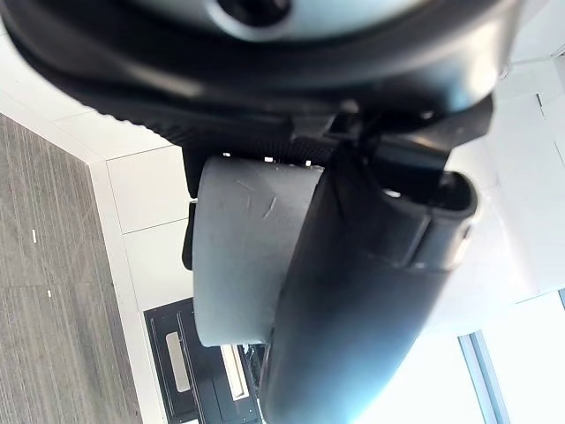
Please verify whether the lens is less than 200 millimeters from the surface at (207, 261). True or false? true
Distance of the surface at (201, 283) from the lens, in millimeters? Roughly 88 millimeters.
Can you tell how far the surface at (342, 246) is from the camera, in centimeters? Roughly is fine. 6 centimeters or so.
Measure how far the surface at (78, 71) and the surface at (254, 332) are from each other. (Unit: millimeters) I get 82 millimeters.
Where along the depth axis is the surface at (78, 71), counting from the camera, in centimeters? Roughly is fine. 5 centimeters from the camera.
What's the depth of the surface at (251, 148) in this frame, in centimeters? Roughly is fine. It's roughly 9 centimeters from the lens.
